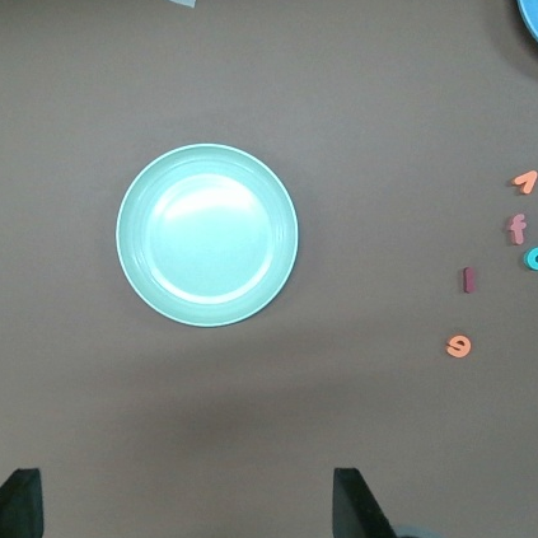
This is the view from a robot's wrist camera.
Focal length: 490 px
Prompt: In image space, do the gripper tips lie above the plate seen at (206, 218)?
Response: no

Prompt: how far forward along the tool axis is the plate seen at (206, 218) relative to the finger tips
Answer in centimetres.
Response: 39.9 cm

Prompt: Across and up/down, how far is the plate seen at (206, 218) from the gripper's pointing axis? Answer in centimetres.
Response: left 0.5 cm, then up 11.1 cm

